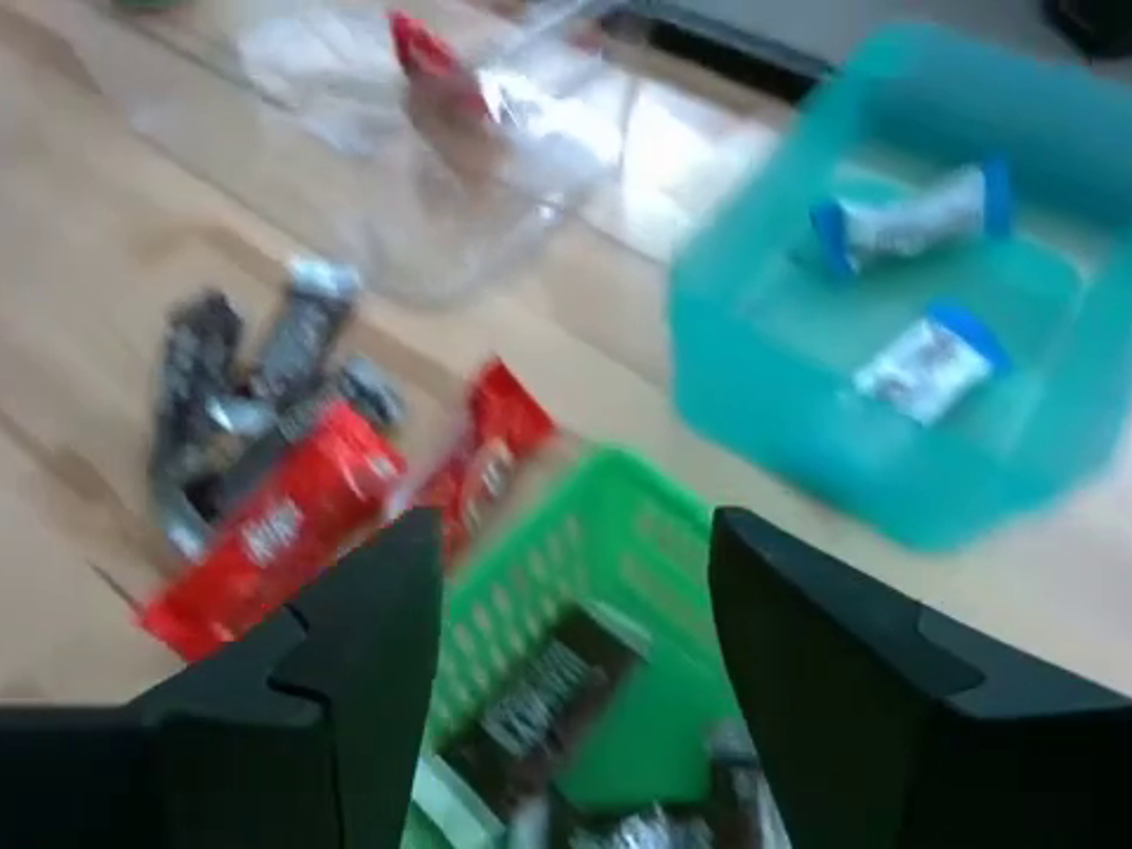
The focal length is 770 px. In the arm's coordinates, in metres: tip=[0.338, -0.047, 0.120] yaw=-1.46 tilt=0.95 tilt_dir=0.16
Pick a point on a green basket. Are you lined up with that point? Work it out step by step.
Green basket: at (607, 545)
Where the gripper would land if lowered straight down: (592, 731)
Error right in the picture ~ 0.007 m
Error up in the picture ~ 0.050 m
Picture right, in the arm's axes = (cos(yaw), sin(yaw)) = (cos(-1.46), sin(-1.46)) = (0.111, -0.994)
Picture up, in the arm's axes = (-sin(yaw), cos(yaw)) = (0.994, 0.111)
Move = error right * picture right + error up * picture up = 0.007 * (0.111, -0.994) + 0.050 * (0.994, 0.111) = (0.050, -0.001) m
Target = tip + move = (0.338, -0.047) + (0.050, -0.001) = (0.388, -0.048) m
Length of the move = sqrt(0.050**2 + (-0.001)**2) = 0.050 m
Lined up (within 0.02 m)? 0.050 >= 0.02, so no
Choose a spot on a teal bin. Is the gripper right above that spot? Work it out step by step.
Teal bin: at (937, 102)
Where the gripper would land if lowered straight down: (592, 731)
Error right in the picture ~ 0.151 m
Error up in the picture ~ 0.235 m
Picture right, in the arm's axes = (cos(yaw), sin(yaw)) = (cos(-1.46), sin(-1.46)) = (0.111, -0.994)
Picture up, in the arm's axes = (-sin(yaw), cos(yaw)) = (0.994, 0.111)
Move = error right * picture right + error up * picture up = 0.151 * (0.111, -0.994) + 0.235 * (0.994, 0.111) = (0.250, -0.124) m
Target = tip + move = (0.338, -0.047) + (0.250, -0.124) = (0.588, -0.171) m
Length of the move = sqrt(0.250**2 + (-0.124)**2) = 0.279 m
Lined up (within 0.02 m)? 0.279 >= 0.02, so no
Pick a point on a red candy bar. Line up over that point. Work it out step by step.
Red candy bar: at (319, 498)
Where the gripper would land if lowered straight down: (592, 731)
Error right in the picture ~ -0.084 m
Error up in the picture ~ 0.069 m
Picture right, in the arm's axes = (cos(yaw), sin(yaw)) = (cos(-1.46), sin(-1.46)) = (0.111, -0.994)
Picture up, in the arm's axes = (-sin(yaw), cos(yaw)) = (0.994, 0.111)
Move = error right * picture right + error up * picture up = -0.084 * (0.111, -0.994) + 0.069 * (0.994, 0.111) = (0.059, 0.091) m
Target = tip + move = (0.338, -0.047) + (0.059, 0.091) = (0.397, 0.044) m
Length of the move = sqrt(0.059**2 + 0.091**2) = 0.108 m
Lined up already (within 0.02 m)? 0.108 >= 0.02, so no
